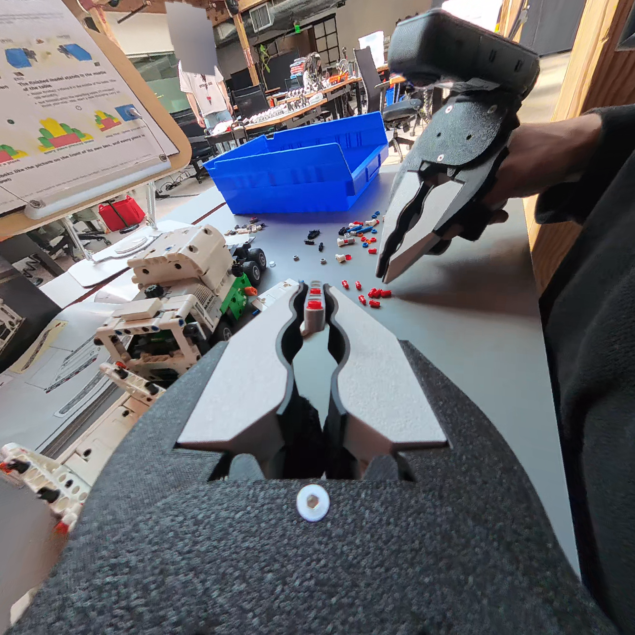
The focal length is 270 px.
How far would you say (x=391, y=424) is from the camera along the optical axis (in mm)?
68

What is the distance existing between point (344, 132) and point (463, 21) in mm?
443

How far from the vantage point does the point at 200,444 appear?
6.4 cm

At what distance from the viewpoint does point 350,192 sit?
42.1 centimetres

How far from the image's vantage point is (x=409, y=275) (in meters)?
0.286

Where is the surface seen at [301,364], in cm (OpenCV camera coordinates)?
(-1.4, 4.1, 23.0)

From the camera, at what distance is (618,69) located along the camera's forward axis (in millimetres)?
464

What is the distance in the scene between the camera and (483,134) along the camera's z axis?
19.9 centimetres

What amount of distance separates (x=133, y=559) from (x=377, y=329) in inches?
3.41

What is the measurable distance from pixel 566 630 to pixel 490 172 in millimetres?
239

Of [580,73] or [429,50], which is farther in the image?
[580,73]

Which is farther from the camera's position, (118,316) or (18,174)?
(18,174)

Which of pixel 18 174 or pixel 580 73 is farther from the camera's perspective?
pixel 580 73

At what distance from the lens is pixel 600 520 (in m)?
0.115

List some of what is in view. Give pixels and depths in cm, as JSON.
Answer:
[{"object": "stand", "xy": [68, 103], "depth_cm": 39.7}, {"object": "blue bin", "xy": [302, 172], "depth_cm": 42.7}, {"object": "short grey beam", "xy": [314, 314], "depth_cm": 10.5}]

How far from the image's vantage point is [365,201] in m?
0.461

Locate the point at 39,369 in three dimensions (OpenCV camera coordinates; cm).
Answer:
(-31.1, 5.8, 29.9)

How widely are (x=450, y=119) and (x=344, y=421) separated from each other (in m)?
0.267
